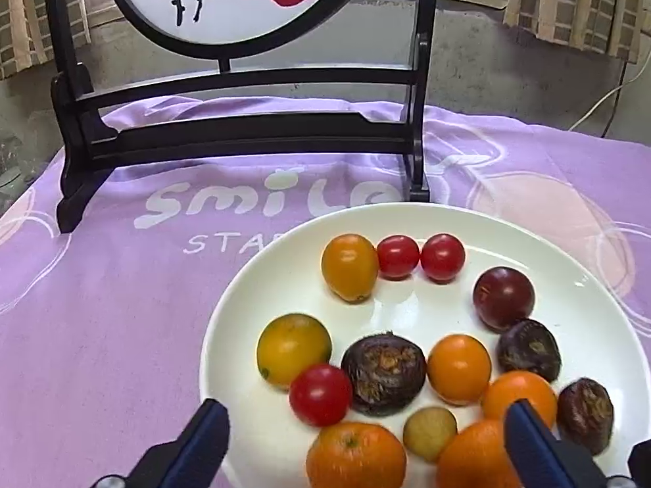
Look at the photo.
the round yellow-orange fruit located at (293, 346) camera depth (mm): 195
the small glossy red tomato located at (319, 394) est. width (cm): 2.9
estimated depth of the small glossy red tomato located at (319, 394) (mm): 177
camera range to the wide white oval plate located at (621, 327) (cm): 22.5
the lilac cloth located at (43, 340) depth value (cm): 22.2
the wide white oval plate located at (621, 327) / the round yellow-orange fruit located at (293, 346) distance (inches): 8.0
